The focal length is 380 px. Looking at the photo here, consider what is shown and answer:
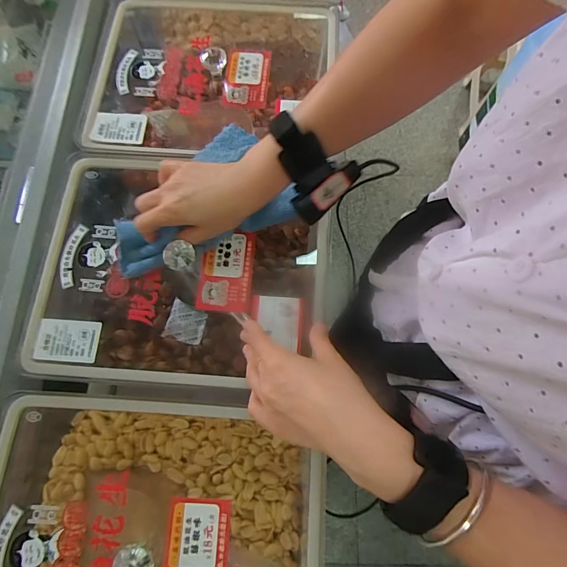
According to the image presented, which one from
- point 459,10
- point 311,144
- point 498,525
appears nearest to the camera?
point 498,525

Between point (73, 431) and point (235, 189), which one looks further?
point (73, 431)

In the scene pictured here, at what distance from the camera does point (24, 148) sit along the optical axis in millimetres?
519

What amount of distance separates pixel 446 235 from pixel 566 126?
11.3cm

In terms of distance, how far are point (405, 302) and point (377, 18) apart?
21.8 centimetres

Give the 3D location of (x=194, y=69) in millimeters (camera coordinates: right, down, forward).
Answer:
(-114, -274, 485)

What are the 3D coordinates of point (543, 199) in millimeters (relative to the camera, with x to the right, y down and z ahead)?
(133, -43, 193)

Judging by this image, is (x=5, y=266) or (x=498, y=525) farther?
(x=5, y=266)

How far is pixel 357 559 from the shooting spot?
3.678 ft

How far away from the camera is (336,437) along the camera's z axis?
0.248m

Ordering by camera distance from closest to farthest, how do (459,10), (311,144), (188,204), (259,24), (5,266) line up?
(459,10), (311,144), (188,204), (5,266), (259,24)

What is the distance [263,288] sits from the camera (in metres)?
0.504

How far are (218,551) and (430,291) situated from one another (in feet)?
0.931

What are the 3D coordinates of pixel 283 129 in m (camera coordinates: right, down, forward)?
(0.000, -0.123, 0.301)

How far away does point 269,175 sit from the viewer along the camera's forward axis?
324 mm

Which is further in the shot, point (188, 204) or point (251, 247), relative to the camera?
point (251, 247)

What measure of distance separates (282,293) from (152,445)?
231 millimetres

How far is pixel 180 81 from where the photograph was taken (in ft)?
1.552

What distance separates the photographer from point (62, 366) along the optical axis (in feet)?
1.210

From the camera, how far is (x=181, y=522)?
33.0 cm

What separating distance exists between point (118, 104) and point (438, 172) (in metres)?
1.303

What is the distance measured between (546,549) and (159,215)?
362 mm

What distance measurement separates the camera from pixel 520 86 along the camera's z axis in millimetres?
203
